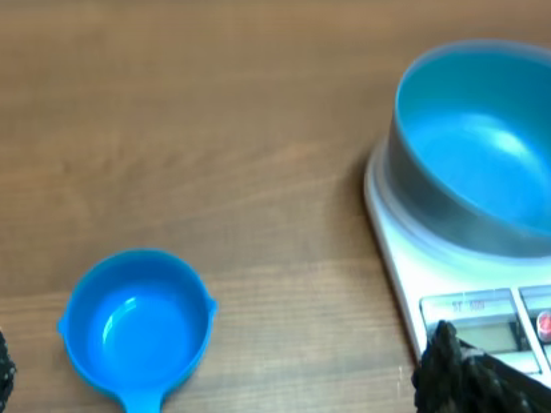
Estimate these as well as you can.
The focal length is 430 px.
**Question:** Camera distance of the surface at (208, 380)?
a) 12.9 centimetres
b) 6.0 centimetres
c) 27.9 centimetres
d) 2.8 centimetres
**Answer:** c)

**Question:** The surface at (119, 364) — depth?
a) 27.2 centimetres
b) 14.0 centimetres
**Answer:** a)

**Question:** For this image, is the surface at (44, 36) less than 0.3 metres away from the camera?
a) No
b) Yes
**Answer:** a)

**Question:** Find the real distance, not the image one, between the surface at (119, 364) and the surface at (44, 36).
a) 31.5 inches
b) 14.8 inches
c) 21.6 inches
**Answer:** b)

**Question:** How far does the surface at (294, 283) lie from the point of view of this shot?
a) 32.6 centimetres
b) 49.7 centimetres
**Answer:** a)

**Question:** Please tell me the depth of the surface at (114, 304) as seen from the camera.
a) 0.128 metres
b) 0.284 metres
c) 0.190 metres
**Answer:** b)

